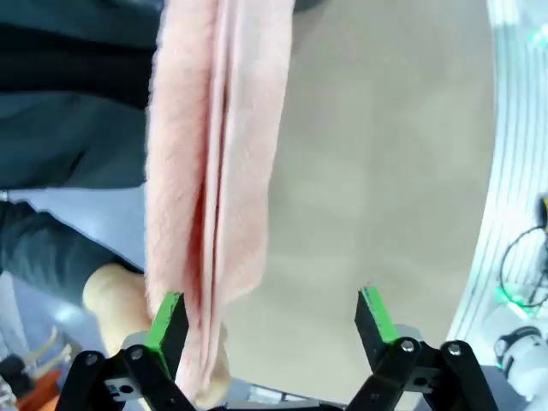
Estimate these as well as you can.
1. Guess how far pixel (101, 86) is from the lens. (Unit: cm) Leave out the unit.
37.7
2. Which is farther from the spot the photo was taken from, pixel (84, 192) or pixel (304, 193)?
pixel (84, 192)
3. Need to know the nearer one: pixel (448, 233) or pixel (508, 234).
pixel (448, 233)
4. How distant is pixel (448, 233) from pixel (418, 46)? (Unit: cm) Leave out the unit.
33.9
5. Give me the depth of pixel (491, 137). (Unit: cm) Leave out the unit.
44.7
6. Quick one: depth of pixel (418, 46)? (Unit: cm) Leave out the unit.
45.4
